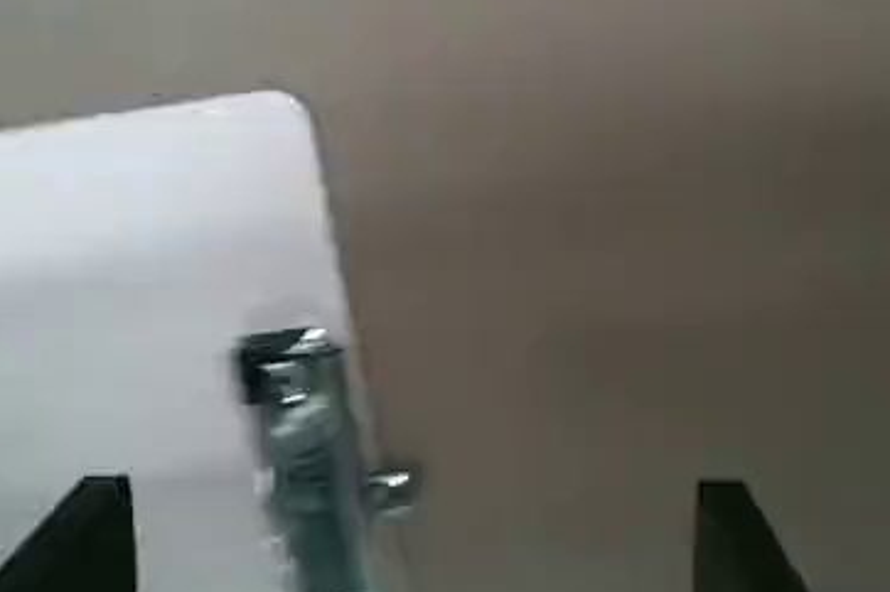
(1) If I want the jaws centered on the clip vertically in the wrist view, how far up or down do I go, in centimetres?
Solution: down: 4.6
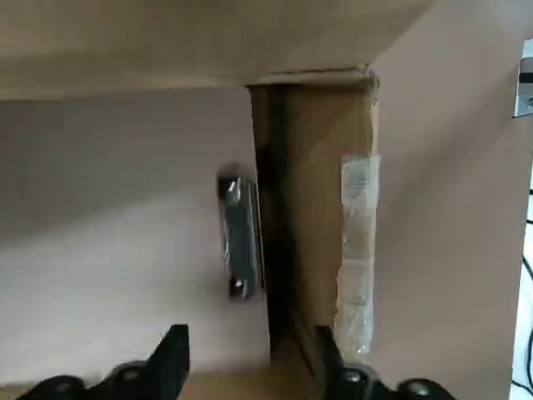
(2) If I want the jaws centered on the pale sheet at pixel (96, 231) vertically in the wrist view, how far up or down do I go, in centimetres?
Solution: up: 3.5
